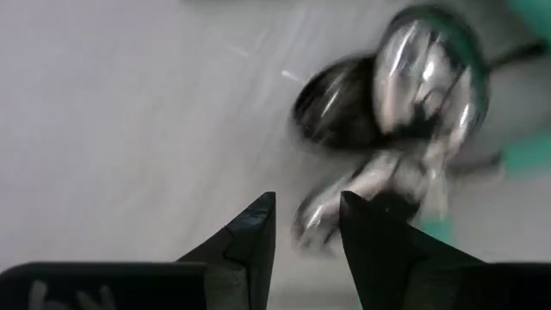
- what depth is the spot at 269,127 at
a) 128 mm
b) 33 mm
c) 52 mm
d) 81 mm
- a
- From the camera's point of view, is the spot at 380,126 more than 190 mm away?
a) Yes
b) No
- b
- The spot at 106,166 vs the spot at 196,52: is the first one nearer the camera?
a) No
b) Yes
- a
- What distance is the spot at 405,14 from the camera at?
a) 103 mm
b) 170 mm
- a
- I want to know how far the spot at 270,189 is from the camera.
a) 289 mm
b) 63 mm
c) 135 mm
d) 29 mm
- c
